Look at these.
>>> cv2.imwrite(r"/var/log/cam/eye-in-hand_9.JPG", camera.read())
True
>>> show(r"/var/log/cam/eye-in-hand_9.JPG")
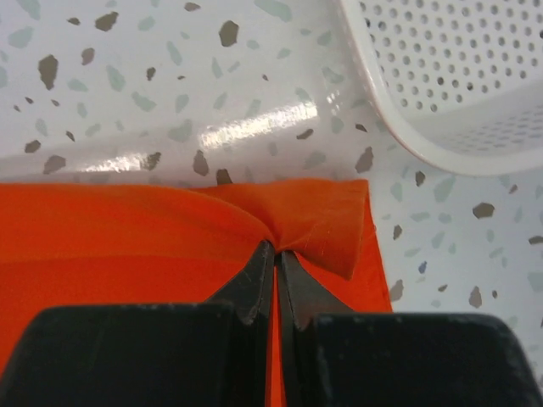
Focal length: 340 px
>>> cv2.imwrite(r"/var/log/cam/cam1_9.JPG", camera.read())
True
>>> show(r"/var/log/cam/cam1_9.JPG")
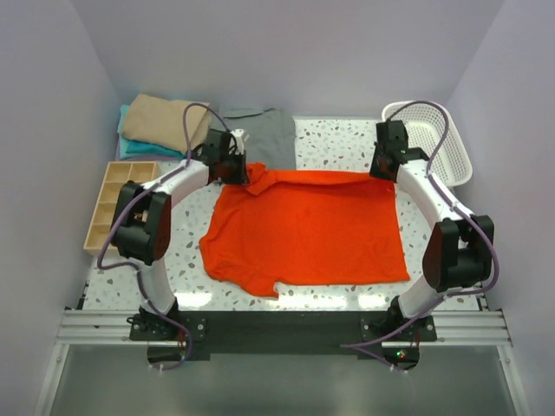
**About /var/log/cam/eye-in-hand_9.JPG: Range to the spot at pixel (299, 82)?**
About 0.260m

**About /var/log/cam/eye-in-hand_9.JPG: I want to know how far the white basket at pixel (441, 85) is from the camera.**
About 0.260m

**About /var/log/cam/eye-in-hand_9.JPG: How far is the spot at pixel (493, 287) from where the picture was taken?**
About 0.298m

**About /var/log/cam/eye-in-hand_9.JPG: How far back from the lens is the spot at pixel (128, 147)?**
About 0.264m

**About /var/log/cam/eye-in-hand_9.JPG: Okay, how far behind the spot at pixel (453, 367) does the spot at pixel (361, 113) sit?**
About 0.236m

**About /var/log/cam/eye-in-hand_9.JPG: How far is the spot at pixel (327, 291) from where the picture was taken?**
About 0.090m

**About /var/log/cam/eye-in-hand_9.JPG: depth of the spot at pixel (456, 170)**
About 0.189m

